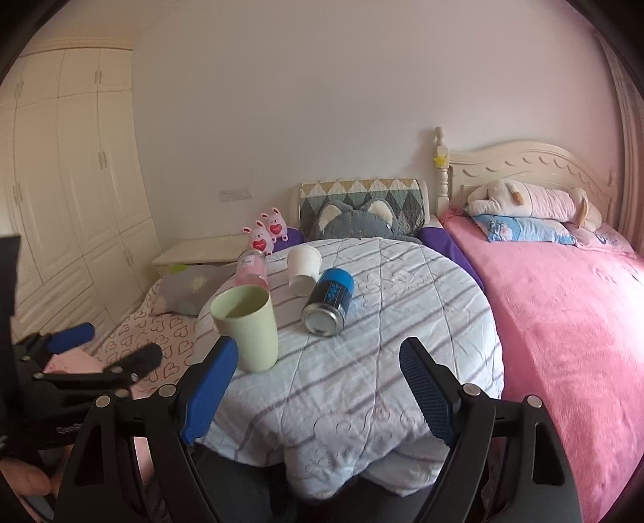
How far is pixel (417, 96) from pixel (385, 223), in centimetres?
~77.8 cm
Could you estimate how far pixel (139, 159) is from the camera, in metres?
~1.548 m
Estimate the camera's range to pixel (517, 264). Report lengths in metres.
~0.719 m
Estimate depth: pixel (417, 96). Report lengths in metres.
~1.017 m
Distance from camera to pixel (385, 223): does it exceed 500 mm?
yes
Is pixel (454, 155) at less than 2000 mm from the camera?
yes
